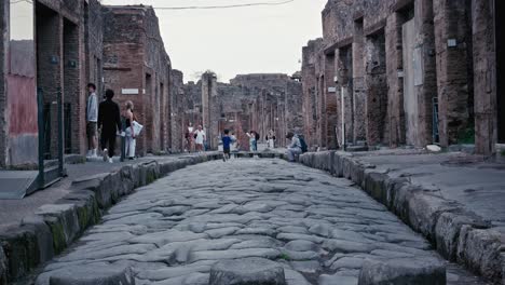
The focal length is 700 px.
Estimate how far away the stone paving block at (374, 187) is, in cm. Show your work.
Edge pixels: (381, 173), (381, 203)
Real size ≈ 32.8 cm
Size in the image = 203 - 173 = 30 px
Distance from the camera = focal length × real size / size in the image = 700 × 32.8 / 30 = 765.3 cm
